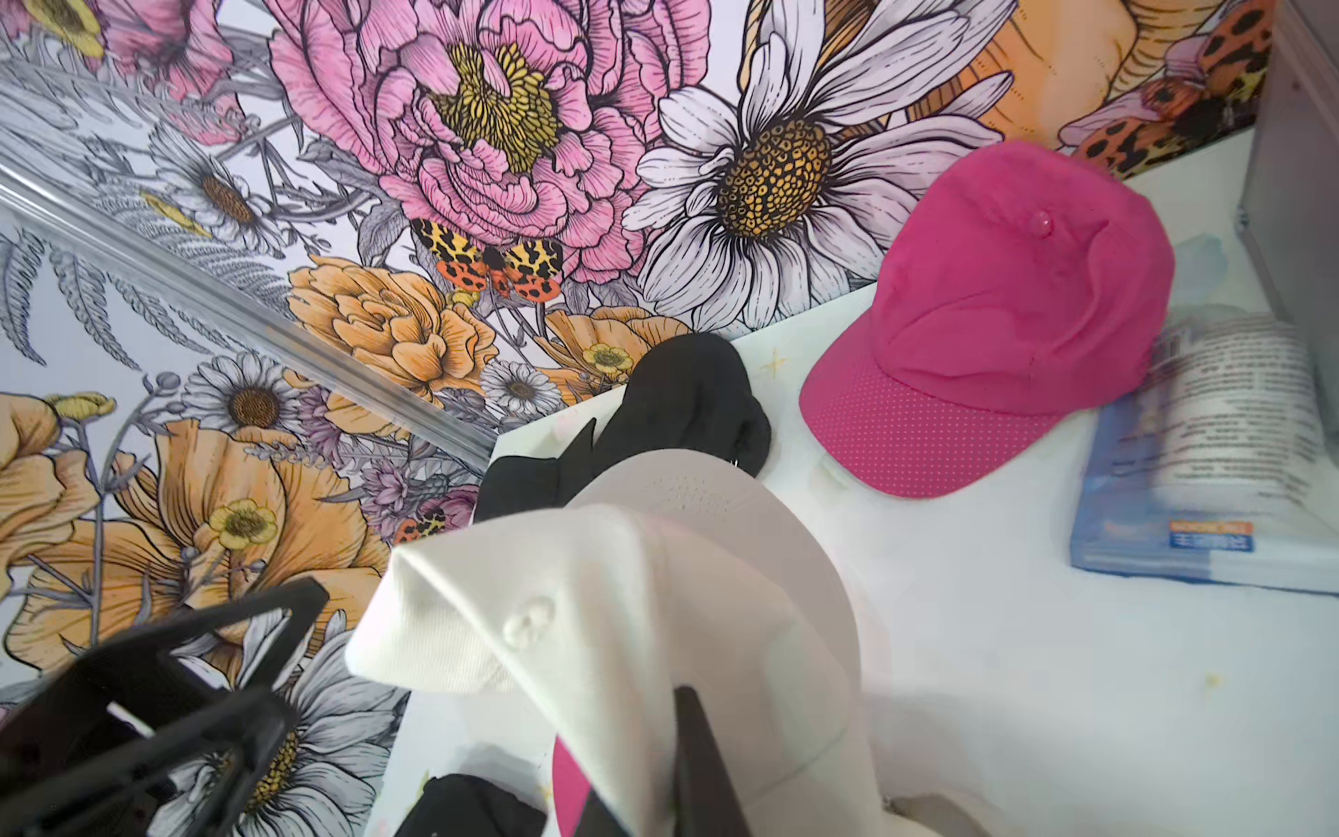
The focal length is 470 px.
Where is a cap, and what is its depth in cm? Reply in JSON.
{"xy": [1006, 329], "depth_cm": 27.8}
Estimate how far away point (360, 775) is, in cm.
59.0
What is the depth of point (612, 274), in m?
0.471
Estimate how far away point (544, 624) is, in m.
0.086
